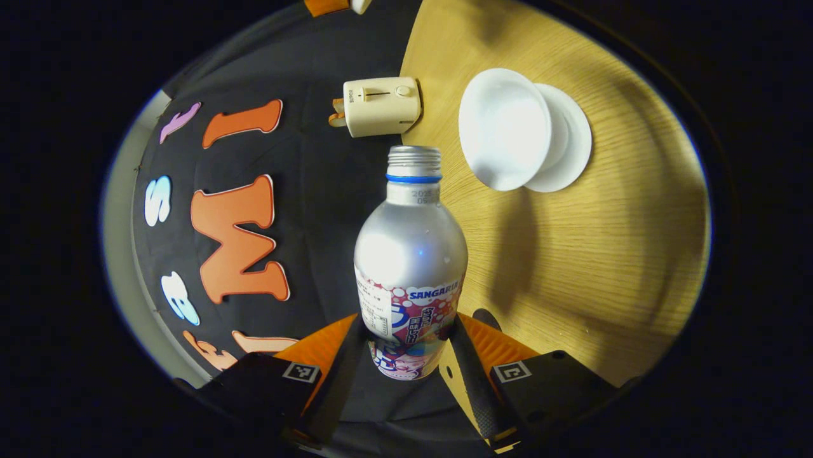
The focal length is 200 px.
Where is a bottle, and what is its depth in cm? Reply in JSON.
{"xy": [410, 259], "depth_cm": 8.3}
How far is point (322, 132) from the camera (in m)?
0.453
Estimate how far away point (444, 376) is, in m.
0.462
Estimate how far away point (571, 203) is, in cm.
10.0
